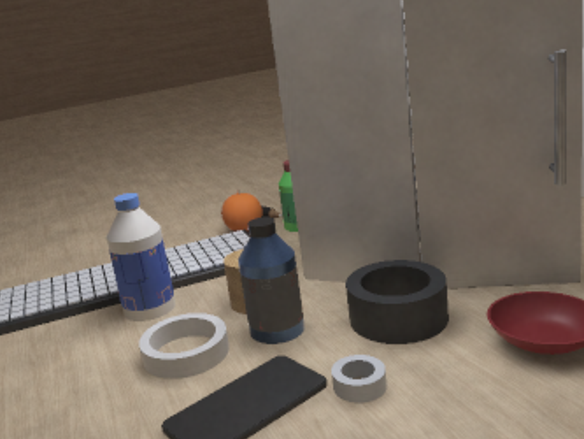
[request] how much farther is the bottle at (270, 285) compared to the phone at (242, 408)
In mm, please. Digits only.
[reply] 93
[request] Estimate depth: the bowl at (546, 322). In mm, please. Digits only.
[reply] 692
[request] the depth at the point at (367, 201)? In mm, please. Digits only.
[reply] 789
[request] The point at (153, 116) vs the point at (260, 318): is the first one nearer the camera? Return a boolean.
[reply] False
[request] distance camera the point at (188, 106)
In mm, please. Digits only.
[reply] 2485
